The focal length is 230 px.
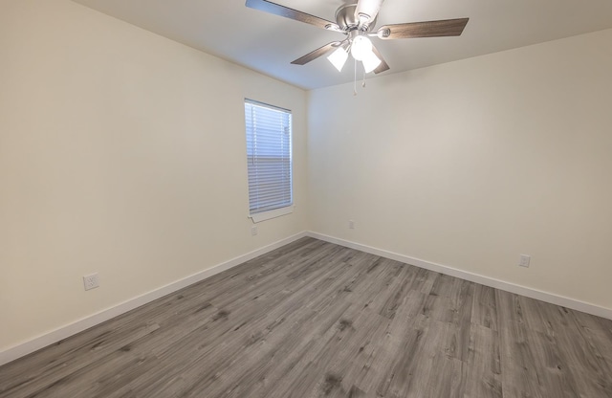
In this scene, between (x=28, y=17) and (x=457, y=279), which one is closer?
(x=28, y=17)

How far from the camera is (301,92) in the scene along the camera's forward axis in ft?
11.9

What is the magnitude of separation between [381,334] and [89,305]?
2.35 metres

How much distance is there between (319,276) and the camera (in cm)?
272

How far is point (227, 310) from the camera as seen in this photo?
6.91 ft

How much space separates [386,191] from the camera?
3.13 meters

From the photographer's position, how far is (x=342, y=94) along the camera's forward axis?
335 cm

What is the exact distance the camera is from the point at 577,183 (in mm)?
2070

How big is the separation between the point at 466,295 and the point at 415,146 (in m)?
1.71

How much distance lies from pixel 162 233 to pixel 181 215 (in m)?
0.24

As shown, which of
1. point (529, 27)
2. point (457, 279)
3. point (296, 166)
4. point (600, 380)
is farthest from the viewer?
point (296, 166)

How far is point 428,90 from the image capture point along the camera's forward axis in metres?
2.67

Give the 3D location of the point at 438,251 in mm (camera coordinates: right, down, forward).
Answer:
(1613, 635, 2820)

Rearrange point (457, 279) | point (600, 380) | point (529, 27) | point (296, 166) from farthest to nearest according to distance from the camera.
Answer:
point (296, 166) → point (457, 279) → point (529, 27) → point (600, 380)

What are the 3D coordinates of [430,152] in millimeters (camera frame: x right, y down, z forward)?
(1477, -549, 2740)

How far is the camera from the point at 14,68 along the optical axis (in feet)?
4.82

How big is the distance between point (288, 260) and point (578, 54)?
11.4 ft

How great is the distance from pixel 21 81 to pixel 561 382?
12.9 ft

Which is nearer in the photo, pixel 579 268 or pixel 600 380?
pixel 600 380

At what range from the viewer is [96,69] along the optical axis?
1768 mm

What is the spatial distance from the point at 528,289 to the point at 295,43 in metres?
3.30

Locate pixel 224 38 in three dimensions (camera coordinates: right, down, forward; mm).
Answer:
(-733, -1436, 2076)

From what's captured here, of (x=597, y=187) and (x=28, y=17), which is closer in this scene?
(x=28, y=17)
